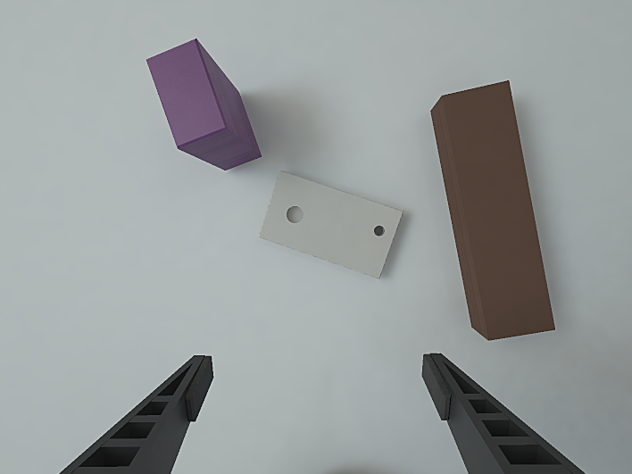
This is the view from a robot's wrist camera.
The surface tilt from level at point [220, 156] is 90 deg.
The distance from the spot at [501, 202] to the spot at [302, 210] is 9 centimetres.
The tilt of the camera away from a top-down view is 5 deg.
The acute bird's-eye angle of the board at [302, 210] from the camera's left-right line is 19 deg.
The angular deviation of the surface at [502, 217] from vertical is 90 deg.
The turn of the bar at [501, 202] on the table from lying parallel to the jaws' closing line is 79 deg.
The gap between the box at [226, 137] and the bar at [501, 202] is 9 centimetres.
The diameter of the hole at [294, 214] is 1 centimetre.
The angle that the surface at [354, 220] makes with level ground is 0 deg.
